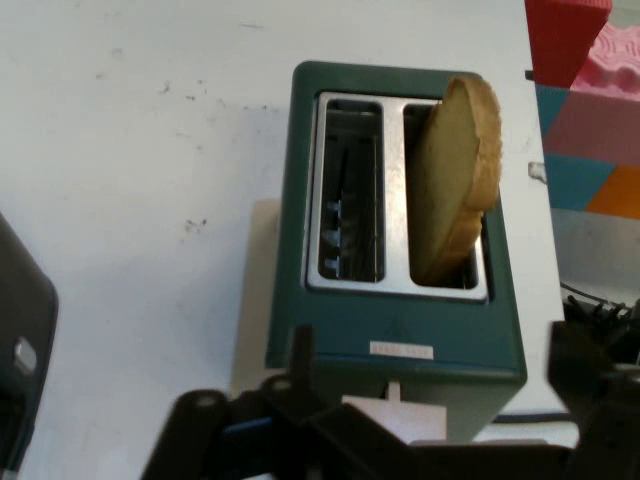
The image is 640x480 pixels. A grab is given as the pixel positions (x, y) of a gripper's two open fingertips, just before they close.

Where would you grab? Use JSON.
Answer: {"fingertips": [[431, 149], [505, 154]]}

